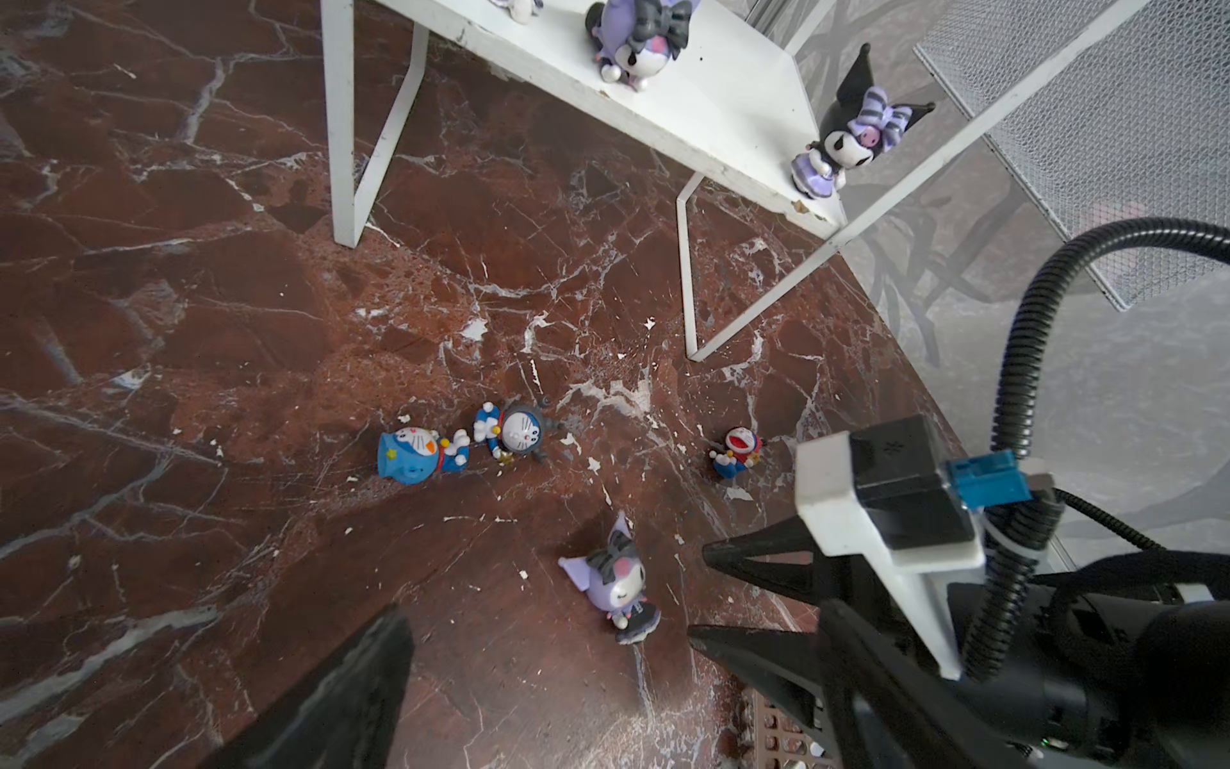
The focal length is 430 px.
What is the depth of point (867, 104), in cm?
21.8
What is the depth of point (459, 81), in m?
0.408
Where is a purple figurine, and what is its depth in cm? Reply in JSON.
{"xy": [608, 575], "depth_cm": 24.8}
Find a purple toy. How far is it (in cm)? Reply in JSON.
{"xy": [865, 124], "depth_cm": 22.2}
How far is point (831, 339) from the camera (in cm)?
52.7
